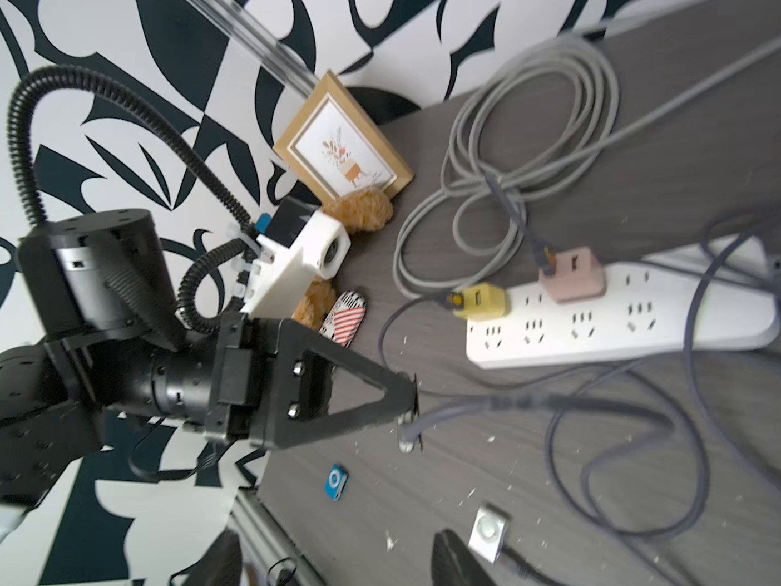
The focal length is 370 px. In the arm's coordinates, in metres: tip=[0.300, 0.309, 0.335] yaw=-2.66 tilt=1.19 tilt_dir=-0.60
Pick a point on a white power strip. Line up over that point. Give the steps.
White power strip: pixel (627, 324)
Going straight down, the gripper lands at: (344, 546)
Error right in the picture ~ 0.028 m
Error up in the picture ~ 0.156 m
Picture right, in the arm's axes = (cos(yaw), sin(yaw)) = (cos(-2.66), sin(-2.66)) = (-0.886, -0.463)
Picture up, in the arm's axes = (-sin(yaw), cos(yaw)) = (0.463, -0.886)
Move = error right * picture right + error up * picture up = 0.028 * (-0.886, -0.463) + 0.156 * (0.463, -0.886) = (0.047, -0.151) m
Goal = tip + move = (0.300, 0.309) + (0.047, -0.151) = (0.347, 0.158) m
Length of the move = sqrt(0.047**2 + (-0.151)**2) = 0.158 m
Lined up before the move (within 0.02 m)? 0.158 >= 0.02, so no
